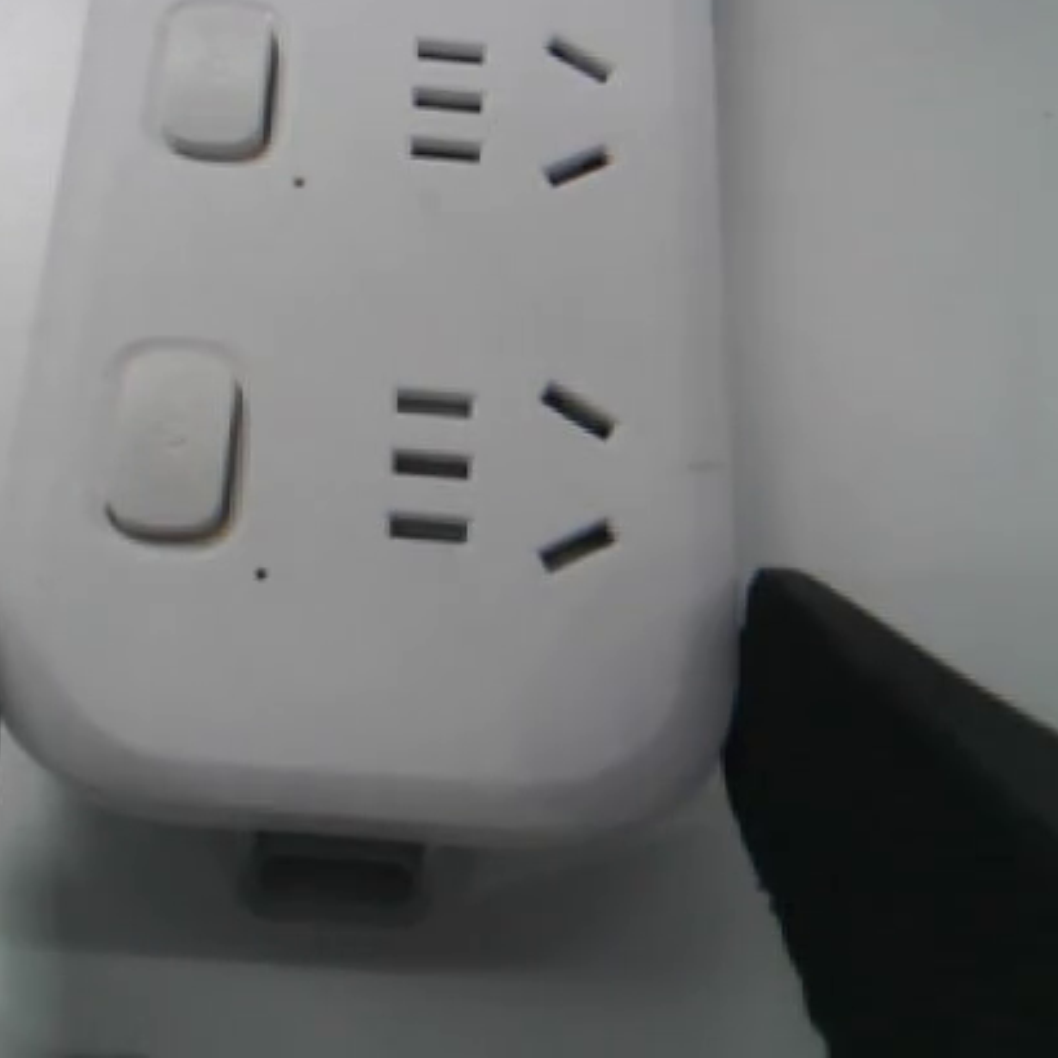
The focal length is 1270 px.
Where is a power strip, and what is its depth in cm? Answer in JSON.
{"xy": [365, 553], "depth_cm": 10.6}
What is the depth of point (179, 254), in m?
0.117
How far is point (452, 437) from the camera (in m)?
0.111
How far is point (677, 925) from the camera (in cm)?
13.4
